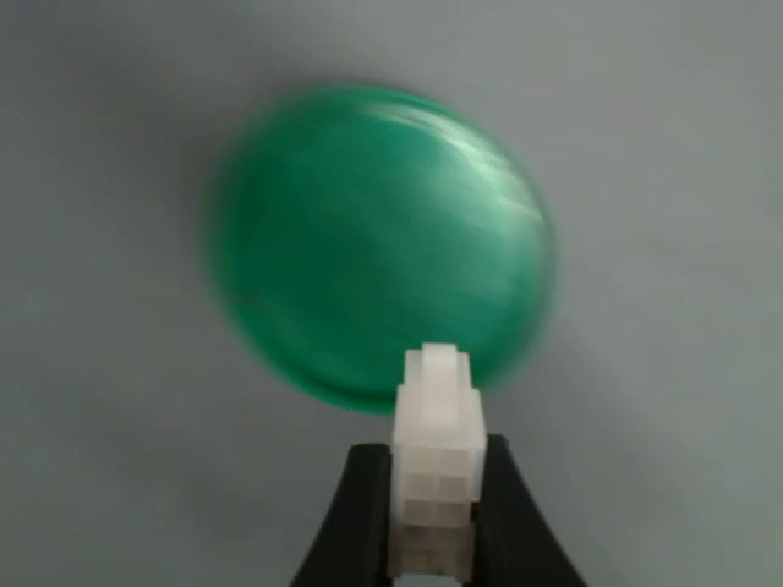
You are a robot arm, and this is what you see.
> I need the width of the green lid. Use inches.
3.6 inches.
